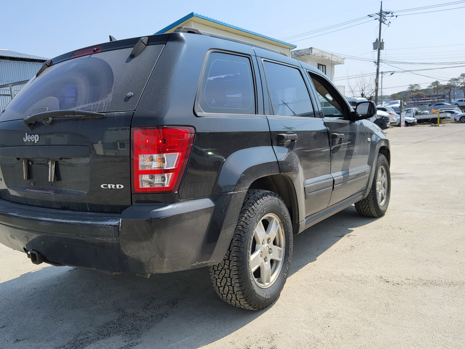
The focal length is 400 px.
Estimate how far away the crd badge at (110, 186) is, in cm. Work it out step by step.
Opposite edges: (100, 186), (123, 186)
Actual size: about 11.1 cm
Size in pixels = 123 - 100 = 23 px
Depth = focal length * actual size / size in pixels = 400 * 11.1 / 23 = 193.0 cm
